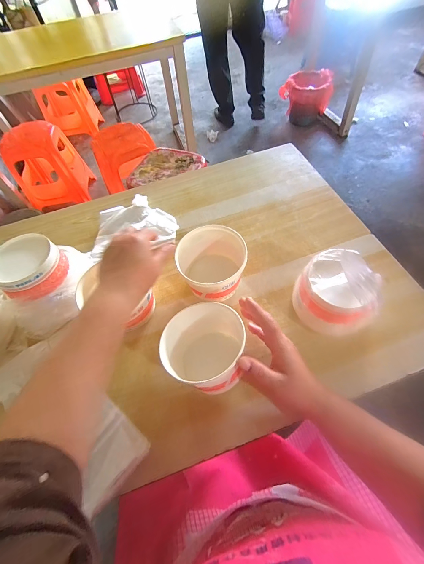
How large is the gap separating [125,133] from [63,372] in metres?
1.351

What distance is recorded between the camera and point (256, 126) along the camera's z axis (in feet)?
6.277

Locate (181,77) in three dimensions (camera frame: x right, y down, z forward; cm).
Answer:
(-16.4, -109.5, 140.1)

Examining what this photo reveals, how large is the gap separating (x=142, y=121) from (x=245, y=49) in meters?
1.050

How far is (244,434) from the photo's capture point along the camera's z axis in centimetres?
38.4

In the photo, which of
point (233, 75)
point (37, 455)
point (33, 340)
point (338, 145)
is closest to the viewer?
point (37, 455)

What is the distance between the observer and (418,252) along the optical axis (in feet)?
4.501

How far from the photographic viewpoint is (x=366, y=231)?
0.529m

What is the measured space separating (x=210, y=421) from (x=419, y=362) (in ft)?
1.075

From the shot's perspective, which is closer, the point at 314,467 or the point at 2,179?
the point at 314,467

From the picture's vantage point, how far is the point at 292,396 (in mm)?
334

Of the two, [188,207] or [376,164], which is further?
[376,164]

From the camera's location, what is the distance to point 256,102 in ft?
5.949

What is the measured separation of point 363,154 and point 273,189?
5.028ft

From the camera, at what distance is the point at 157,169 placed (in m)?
1.103

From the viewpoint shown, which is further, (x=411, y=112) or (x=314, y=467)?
(x=411, y=112)

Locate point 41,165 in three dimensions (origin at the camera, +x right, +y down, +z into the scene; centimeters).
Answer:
(-107.6, -73.8, 168.5)

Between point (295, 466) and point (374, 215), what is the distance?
1.399 m

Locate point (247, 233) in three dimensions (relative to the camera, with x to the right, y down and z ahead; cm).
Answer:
(7.6, -10.3, 56.4)

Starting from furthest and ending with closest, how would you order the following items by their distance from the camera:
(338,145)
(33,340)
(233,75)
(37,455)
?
(233,75) > (338,145) > (33,340) > (37,455)

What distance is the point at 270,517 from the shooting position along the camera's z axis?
338 millimetres

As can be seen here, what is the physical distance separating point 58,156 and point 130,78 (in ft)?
4.124

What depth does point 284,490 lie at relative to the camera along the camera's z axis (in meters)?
0.493
